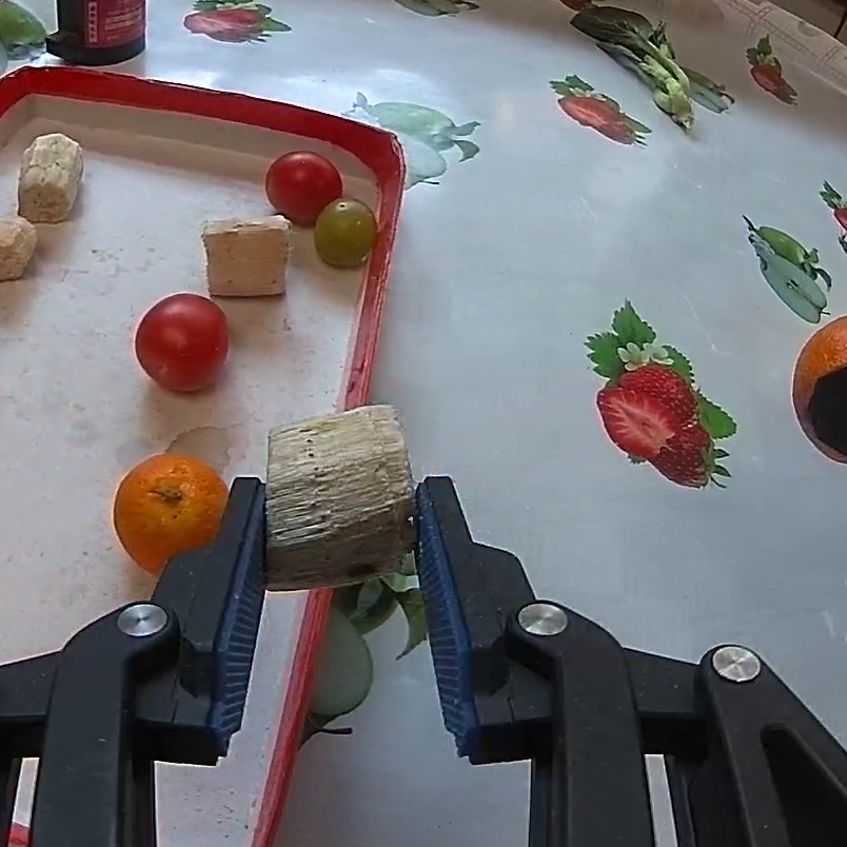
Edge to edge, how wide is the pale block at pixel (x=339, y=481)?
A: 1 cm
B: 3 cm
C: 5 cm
B
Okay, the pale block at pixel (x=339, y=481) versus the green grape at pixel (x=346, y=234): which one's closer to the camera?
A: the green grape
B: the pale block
B
